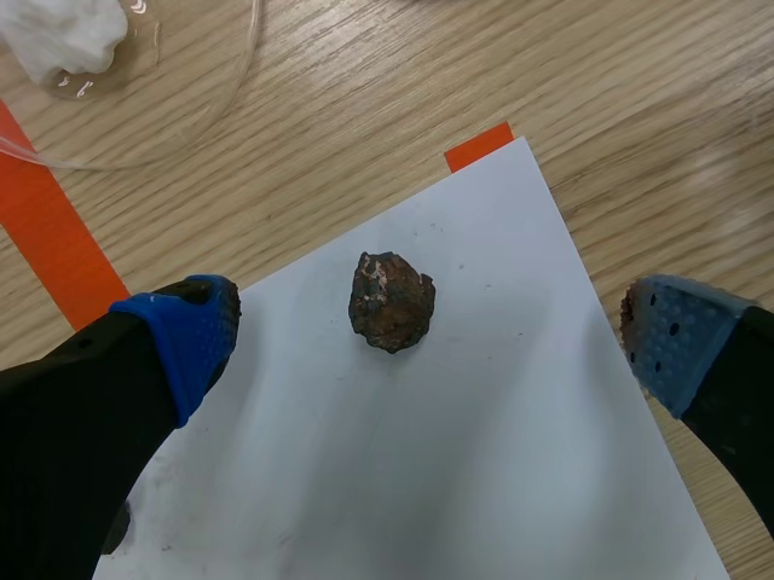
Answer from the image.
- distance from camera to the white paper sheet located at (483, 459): 14.6 centimeters
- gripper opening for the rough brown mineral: 2.2 centimeters
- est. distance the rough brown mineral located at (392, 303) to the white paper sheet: 6.3 centimeters
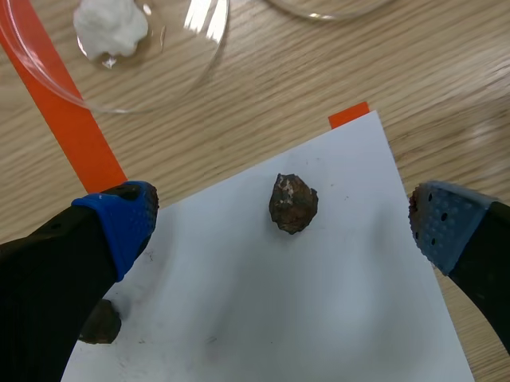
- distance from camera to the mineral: 13.0 centimeters
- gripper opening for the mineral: 2.2 centimeters
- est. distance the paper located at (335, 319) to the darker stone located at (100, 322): 11.6 centimeters
